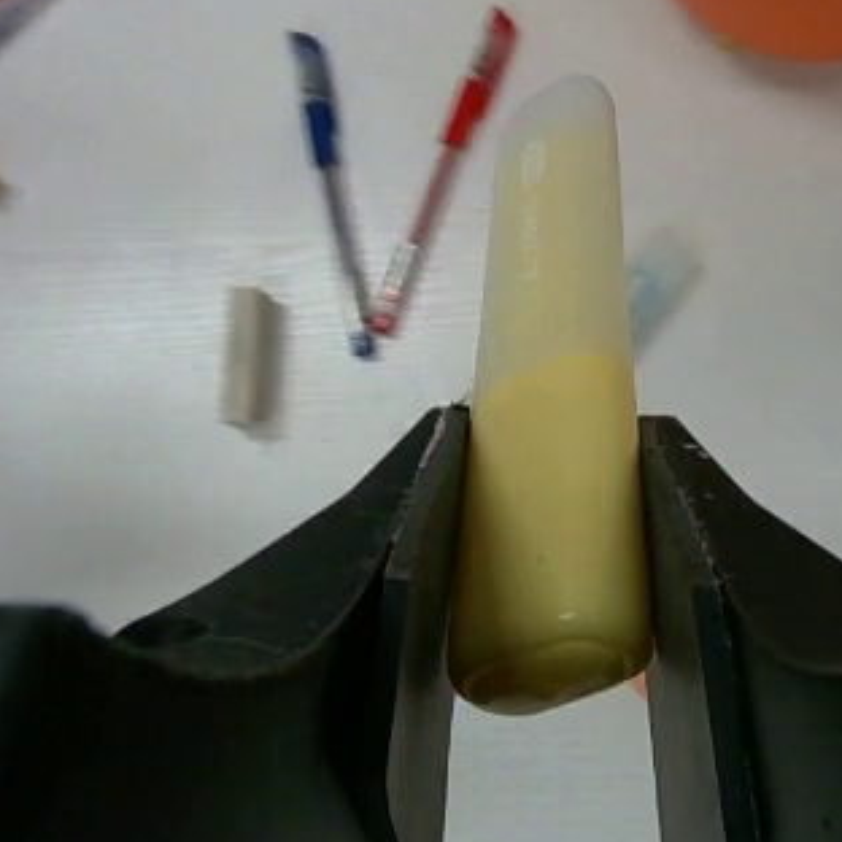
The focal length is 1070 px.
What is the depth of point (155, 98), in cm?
46.8
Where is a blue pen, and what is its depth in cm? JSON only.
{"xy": [322, 117], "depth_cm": 45.2}
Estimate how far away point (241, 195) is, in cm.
45.2
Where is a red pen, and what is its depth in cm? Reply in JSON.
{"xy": [489, 63], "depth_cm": 45.4}
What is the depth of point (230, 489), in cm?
41.8
